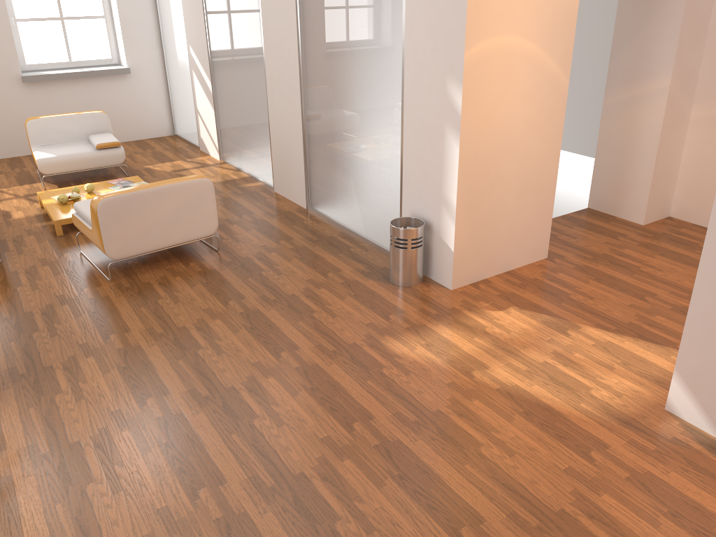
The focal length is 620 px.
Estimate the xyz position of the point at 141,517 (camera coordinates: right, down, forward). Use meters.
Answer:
(-0.90, 1.04, 2.59)

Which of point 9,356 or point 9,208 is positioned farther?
point 9,208

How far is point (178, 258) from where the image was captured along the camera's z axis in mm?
5031

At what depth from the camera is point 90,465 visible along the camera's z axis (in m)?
2.87

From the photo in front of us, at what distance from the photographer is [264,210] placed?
6054mm

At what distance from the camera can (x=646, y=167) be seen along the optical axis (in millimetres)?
5389

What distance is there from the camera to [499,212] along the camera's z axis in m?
4.43

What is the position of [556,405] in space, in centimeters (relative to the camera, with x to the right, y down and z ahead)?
(103, 71, 322)

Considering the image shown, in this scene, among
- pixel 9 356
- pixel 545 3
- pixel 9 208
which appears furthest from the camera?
pixel 9 208

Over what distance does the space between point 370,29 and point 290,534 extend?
11.5 ft

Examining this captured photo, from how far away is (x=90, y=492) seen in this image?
107 inches

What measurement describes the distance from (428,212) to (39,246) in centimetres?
335

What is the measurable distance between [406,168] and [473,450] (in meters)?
2.28

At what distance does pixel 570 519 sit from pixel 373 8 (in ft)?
11.6

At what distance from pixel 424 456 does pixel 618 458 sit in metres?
0.89

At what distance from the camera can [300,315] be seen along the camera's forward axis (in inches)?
163

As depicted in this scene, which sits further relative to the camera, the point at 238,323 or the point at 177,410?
the point at 238,323

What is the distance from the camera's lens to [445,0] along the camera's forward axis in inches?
149

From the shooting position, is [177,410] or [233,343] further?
[233,343]

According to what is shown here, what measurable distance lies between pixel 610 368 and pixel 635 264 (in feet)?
5.14

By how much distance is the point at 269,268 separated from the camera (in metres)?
4.82

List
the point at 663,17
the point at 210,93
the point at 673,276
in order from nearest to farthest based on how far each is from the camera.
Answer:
the point at 673,276, the point at 663,17, the point at 210,93

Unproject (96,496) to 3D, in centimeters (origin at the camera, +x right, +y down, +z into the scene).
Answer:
(-114, 99, 269)
